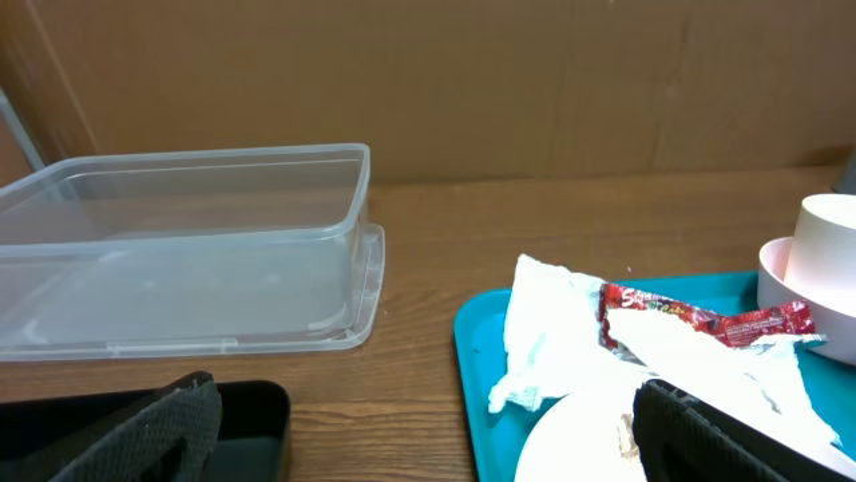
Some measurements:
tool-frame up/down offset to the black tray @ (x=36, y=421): 13 cm down.
